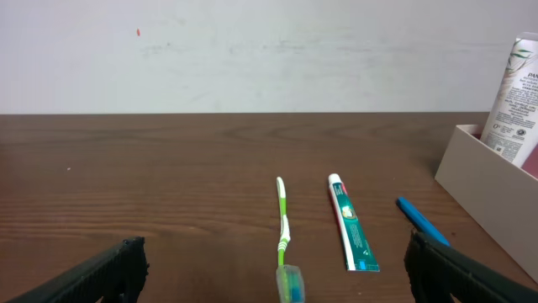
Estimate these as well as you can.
Q: To push the tube near (x=510, y=129) away from the toothbrush near (x=290, y=283), should I put my hand on the right or left side of the tube near (x=510, y=129), as seen from the camera?
A: Left.
Q: If the picture were gradually cropped from its right side, which of the tube near (x=510, y=129) or the toothbrush near (x=290, y=283) would survive longer?
A: The toothbrush.
